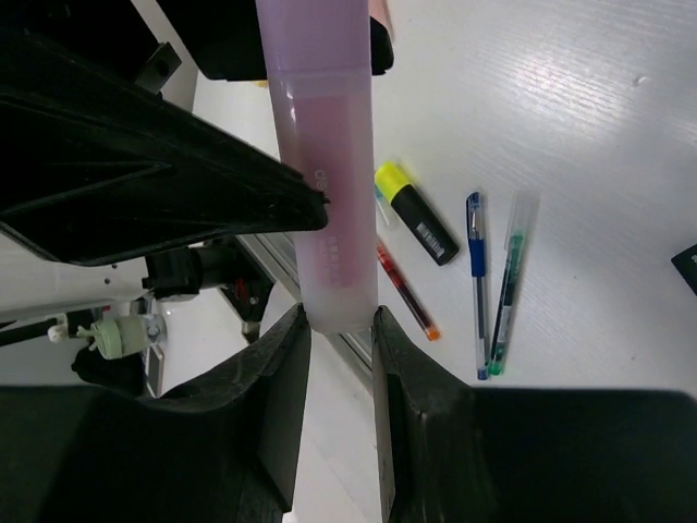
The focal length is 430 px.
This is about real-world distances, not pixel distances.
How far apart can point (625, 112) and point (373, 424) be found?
35.7 cm

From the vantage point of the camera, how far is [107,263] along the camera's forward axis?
0.121 m

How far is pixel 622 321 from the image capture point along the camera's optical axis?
0.878 ft

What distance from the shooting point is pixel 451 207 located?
1.159 feet

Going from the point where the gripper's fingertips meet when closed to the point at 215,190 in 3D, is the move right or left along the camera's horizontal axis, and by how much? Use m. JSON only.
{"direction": "left", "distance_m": 0.028}

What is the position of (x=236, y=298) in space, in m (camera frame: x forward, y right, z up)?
(0.631, -0.179, -0.058)

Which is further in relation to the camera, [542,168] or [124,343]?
[124,343]

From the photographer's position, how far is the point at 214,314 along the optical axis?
2.389 feet

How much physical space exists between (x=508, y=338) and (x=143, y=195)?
288 millimetres

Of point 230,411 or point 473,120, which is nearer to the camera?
point 230,411

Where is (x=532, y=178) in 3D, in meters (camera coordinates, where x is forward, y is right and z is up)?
(0.301, 0.123, 0.057)

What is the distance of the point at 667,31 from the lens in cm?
23.6

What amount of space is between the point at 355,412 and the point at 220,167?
420mm

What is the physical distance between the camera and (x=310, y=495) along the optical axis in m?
0.563

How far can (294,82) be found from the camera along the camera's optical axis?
9.2 cm

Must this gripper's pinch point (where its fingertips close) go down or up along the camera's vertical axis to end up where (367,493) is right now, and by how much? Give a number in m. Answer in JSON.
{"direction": "down", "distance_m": 0.240}

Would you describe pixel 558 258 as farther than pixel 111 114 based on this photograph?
Yes

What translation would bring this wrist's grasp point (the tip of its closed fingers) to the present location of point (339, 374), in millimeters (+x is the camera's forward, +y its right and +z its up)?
(333, -15, -111)

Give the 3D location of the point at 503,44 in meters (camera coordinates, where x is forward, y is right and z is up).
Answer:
(0.306, 0.105, 0.154)

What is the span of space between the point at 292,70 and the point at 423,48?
1.007 feet

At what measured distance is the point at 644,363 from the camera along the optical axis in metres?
0.261

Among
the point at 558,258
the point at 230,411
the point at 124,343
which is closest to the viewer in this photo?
the point at 230,411

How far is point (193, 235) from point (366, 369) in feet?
1.218

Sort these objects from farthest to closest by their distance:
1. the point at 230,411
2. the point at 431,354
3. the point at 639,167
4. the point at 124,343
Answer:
1. the point at 124,343
2. the point at 431,354
3. the point at 639,167
4. the point at 230,411

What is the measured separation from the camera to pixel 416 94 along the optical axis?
0.367 meters

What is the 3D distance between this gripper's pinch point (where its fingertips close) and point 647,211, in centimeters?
21.0

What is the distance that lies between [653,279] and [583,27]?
6.38 inches
